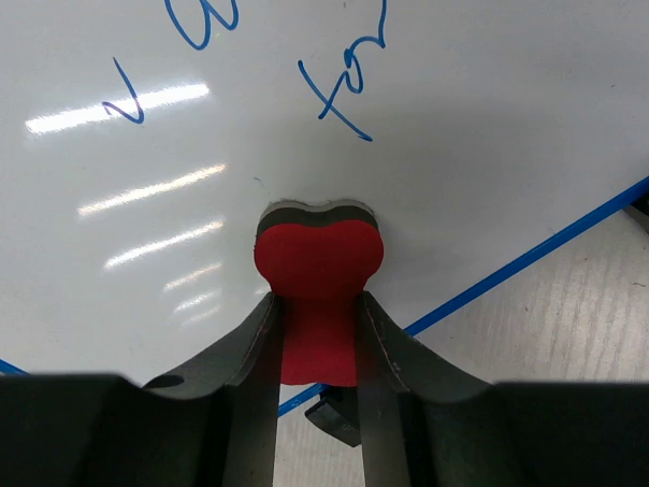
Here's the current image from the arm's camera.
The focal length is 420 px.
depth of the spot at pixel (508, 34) roughly 121mm
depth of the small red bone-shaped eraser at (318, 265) roughly 132mm
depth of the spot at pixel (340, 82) roughly 125mm
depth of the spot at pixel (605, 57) roughly 127mm
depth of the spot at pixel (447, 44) roughly 121mm
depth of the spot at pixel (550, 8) roughly 120mm
